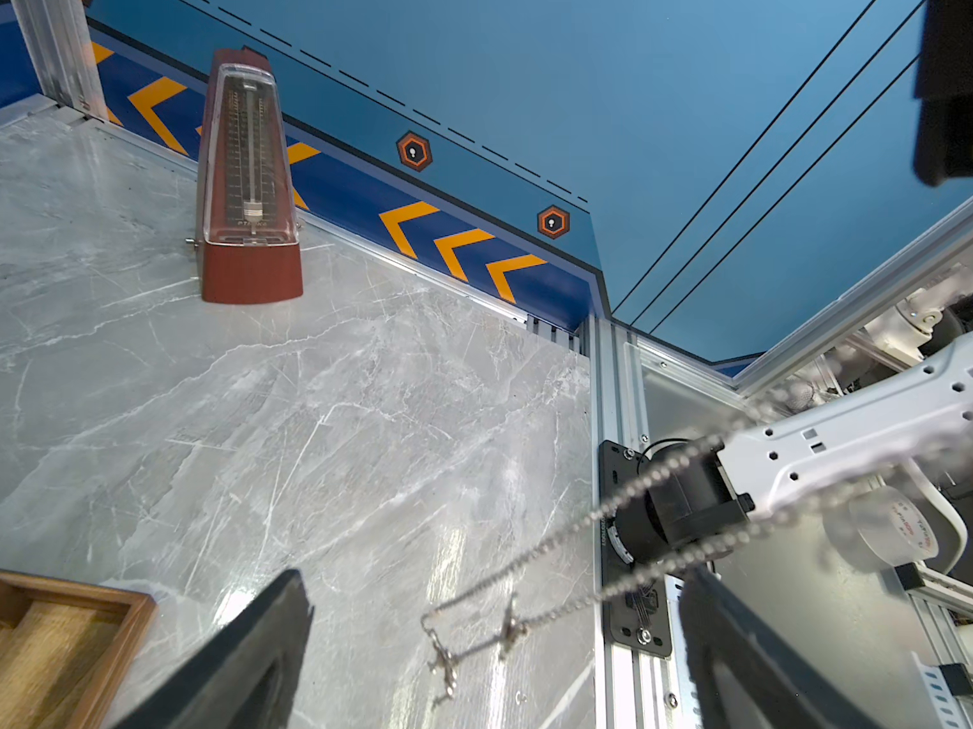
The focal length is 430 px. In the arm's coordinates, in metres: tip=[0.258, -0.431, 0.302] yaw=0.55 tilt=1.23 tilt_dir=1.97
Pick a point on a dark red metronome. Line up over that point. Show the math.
Dark red metronome: at (249, 191)
Spot straight below the gripper: (333, 706)
Offset right in the picture ≈ -0.164 m
Offset up in the picture ≈ 0.321 m
Picture right, in the arm's axes = (cos(yaw), sin(yaw)) = (cos(0.55), sin(0.55)) = (0.853, 0.523)
Picture up, in the arm's axes = (-sin(yaw), cos(yaw)) = (-0.523, 0.853)
Move = offset right · picture right + offset up · picture up = -0.164 · (0.853, 0.523) + 0.321 · (-0.523, 0.853) = (-0.308, 0.188) m
New position = tip + move = (0.258, -0.431) + (-0.308, 0.188) = (-0.050, -0.243) m
Distance to move = √((-0.308)² + 0.188²) = 0.361 m
Lined up before moving (within 0.02 m)? 0.361 ≥ 0.02, so no
